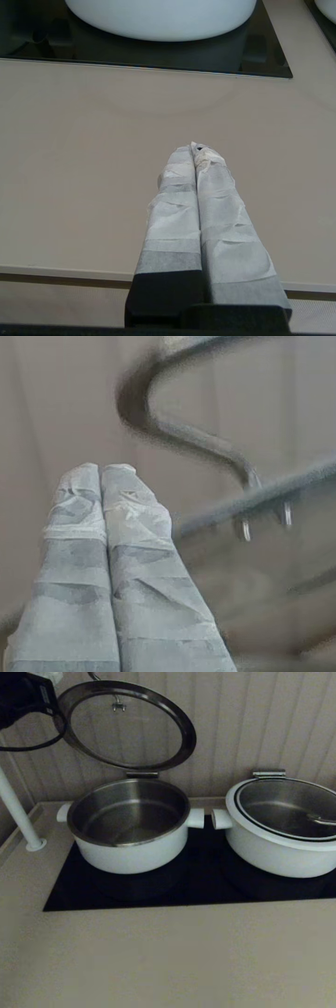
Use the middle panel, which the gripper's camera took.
3D distance between pixel [87, 384] and pixel [141, 386] - 0.182 metres
Euclidean pixel [262, 400]–pixel [315, 379] - 0.048 metres
pixel [102, 348] to pixel [26, 486] dist - 0.106 metres
distance camera to pixel [315, 379] - 0.435 metres
estimated depth of pixel [102, 348] - 0.335 metres
estimated depth of pixel [26, 486] - 0.348 metres
deeper object, pixel [262, 400] vs pixel [36, 406] - pixel [262, 400]
nearest pick (pixel [141, 386], pixel [87, 384]) - pixel [141, 386]
